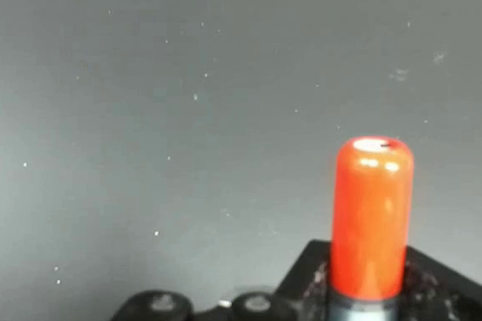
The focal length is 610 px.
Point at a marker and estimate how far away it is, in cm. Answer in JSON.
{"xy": [372, 229], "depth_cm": 14.2}
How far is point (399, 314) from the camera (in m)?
0.15
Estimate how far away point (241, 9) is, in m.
0.32
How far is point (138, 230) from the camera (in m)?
0.29
